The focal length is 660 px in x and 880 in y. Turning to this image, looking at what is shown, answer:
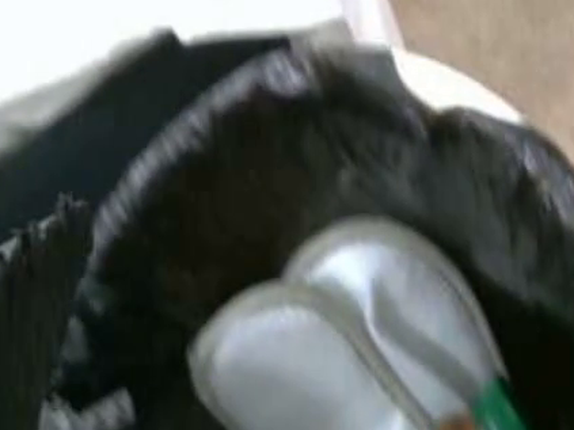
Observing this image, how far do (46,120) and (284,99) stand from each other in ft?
0.746

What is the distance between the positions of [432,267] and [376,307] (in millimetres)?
33

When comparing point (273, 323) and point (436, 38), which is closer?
point (273, 323)

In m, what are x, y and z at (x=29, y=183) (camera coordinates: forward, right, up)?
(0.494, -0.189, 0.018)

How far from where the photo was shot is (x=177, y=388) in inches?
14.51

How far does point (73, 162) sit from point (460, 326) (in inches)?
11.81

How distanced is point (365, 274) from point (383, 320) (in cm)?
2.2

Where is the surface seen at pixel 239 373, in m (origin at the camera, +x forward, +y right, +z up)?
(0.361, -0.025, -0.065)

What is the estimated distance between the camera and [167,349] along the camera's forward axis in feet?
1.178

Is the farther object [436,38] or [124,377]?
[436,38]

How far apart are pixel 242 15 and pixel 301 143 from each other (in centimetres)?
13.3

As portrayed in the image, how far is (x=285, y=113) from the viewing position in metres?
0.320

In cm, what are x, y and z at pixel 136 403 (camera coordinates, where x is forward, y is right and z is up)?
(35.6, -8.0, -7.5)

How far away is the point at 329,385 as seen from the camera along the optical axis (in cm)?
36.2

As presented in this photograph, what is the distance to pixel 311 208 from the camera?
0.349 m

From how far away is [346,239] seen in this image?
350 millimetres

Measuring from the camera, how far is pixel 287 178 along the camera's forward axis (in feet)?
1.109

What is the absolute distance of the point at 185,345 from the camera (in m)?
0.363

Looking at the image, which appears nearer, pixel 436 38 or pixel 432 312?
pixel 432 312

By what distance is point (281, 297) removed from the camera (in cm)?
35.1

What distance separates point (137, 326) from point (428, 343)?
0.153m
